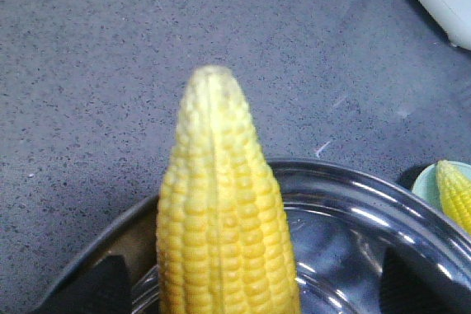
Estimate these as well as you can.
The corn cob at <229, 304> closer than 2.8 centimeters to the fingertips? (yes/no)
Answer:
yes
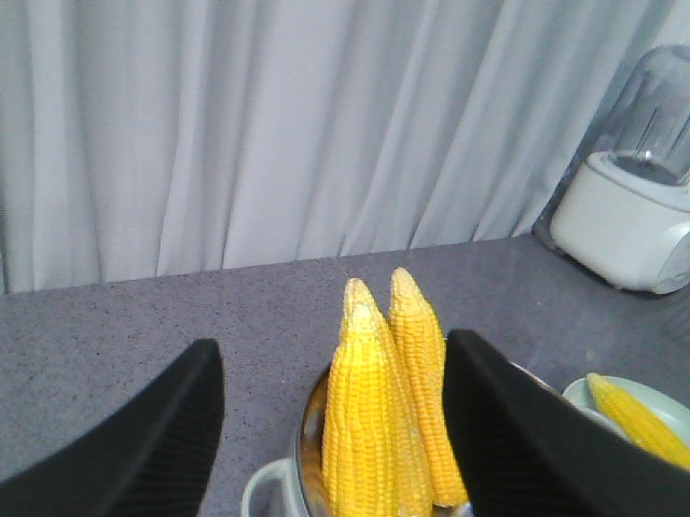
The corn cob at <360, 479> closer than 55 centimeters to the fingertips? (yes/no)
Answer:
yes
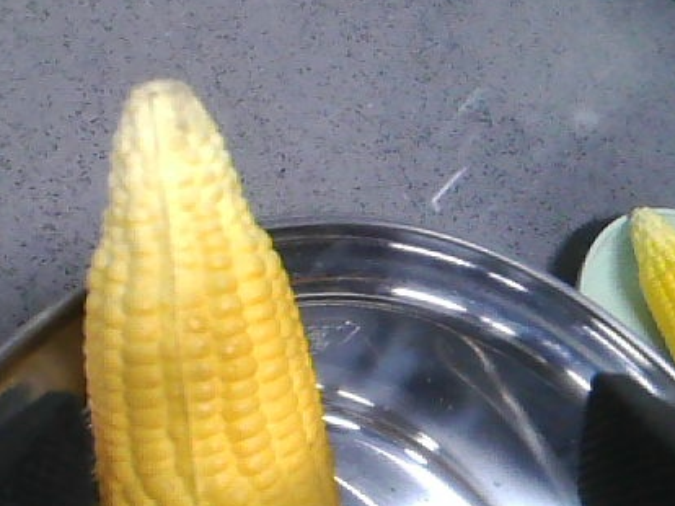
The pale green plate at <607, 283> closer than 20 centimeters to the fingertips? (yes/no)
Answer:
no
